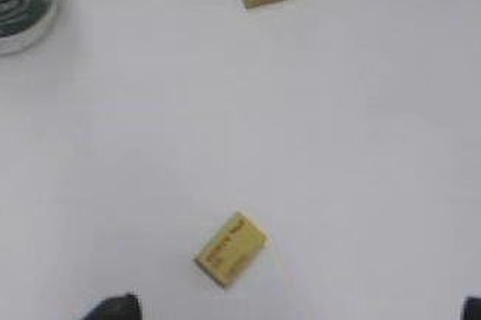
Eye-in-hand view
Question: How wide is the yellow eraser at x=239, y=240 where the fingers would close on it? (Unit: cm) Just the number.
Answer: 2.0

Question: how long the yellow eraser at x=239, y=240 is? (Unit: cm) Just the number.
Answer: 3.0

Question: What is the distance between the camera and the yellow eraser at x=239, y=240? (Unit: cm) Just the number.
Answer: 32.5

